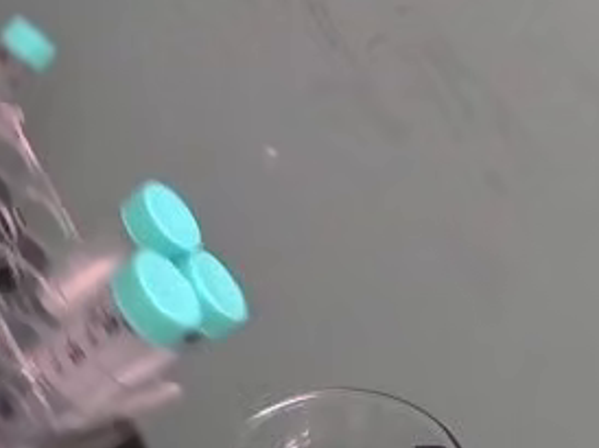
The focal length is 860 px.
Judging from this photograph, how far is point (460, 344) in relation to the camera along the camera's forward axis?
0.545 meters

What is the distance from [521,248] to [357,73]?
148 mm

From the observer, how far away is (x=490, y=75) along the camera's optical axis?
20.73 inches

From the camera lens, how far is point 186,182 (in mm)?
588

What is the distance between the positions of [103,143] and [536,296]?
31.0 cm

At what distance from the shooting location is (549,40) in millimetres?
518

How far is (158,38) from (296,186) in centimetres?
14.5

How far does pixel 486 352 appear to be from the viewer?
0.541 m

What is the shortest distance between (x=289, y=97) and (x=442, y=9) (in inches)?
4.35

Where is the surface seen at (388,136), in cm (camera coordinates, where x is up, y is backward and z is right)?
(5.6, -54.2, 5.5)

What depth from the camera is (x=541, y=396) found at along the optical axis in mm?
532

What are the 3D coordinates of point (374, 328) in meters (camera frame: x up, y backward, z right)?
(-0.067, -0.560, 0.048)

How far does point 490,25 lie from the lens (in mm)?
524

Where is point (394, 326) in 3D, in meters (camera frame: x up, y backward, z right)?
(-0.065, -0.556, 0.060)

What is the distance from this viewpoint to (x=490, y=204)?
0.534m

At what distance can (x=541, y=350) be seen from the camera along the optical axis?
1.741 feet
